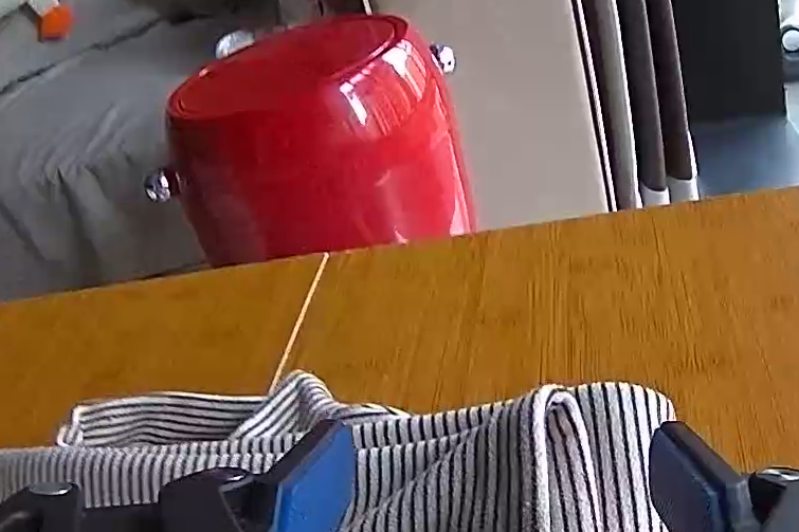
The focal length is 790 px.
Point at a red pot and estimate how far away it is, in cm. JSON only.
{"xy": [319, 139], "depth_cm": 58.2}
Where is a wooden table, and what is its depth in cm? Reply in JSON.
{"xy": [594, 297], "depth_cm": 33.2}
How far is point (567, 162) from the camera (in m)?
0.923
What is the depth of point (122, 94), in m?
1.047
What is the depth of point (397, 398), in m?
0.306
